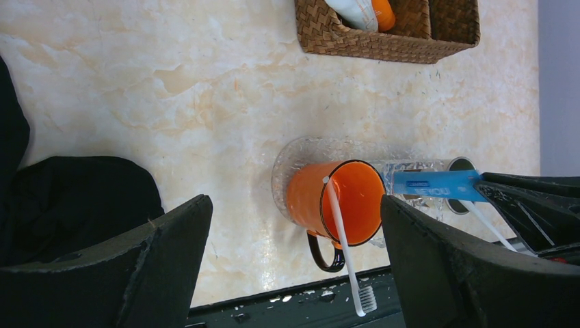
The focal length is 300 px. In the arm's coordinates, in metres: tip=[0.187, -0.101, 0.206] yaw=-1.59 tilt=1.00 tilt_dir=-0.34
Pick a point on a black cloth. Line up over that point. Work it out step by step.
Black cloth: pixel (77, 199)
Where the gripper would land: (214, 190)
Error right in the image ≈ -0.118 m
Error up in the image ≈ -0.005 m
Image right, in the arm's axes = (cos(yaw), sin(yaw)) = (cos(-1.59), sin(-1.59)) = (-0.019, -1.000)
Image up, in the arm's axes = (-sin(yaw), cos(yaw)) = (1.000, -0.019)
Move = error right · image right + error up · image up = -0.118 · (-0.019, -1.000) + (-0.005) · (1.000, -0.019) = (-0.003, 0.118) m
Goal = tip + move = (0.187, -0.101) + (-0.003, 0.118) = (0.184, 0.017) m
Length of the move = √((-0.003)² + 0.118²) = 0.118 m
Already lined up (within 0.02 m)? 0.118 ≥ 0.02, so no
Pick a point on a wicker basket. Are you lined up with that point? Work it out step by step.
Wicker basket: pixel (329, 39)
Where the gripper would land: (214, 190)
Error right in the image ≈ 0.119 m
Error up in the image ≈ 0.176 m
Image right, in the arm's axes = (cos(yaw), sin(yaw)) = (cos(-1.59), sin(-1.59)) = (-0.019, -1.000)
Image up, in the arm's axes = (-sin(yaw), cos(yaw)) = (1.000, -0.019)
Move = error right · image right + error up · image up = 0.119 · (-0.019, -1.000) + 0.176 · (1.000, -0.019) = (0.174, -0.122) m
Goal = tip + move = (0.187, -0.101) + (0.174, -0.122) = (0.361, -0.223) m
Length of the move = √(0.174² + (-0.122)²) = 0.213 m
Lined up (within 0.02 m)? 0.213 ≥ 0.02, so no
